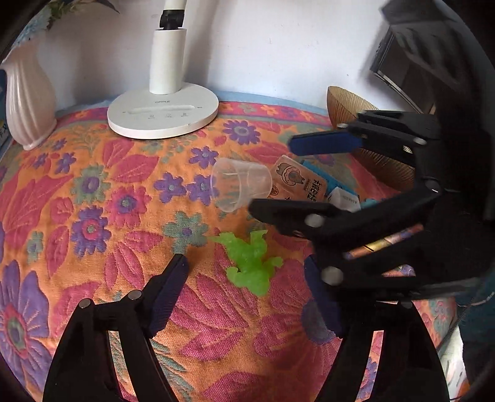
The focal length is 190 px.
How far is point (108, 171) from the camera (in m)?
0.14
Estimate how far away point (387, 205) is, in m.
0.06
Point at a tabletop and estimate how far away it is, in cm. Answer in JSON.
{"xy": [93, 216], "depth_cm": 11.6}
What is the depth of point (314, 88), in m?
0.36
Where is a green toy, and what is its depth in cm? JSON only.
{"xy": [251, 263], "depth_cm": 12.4}
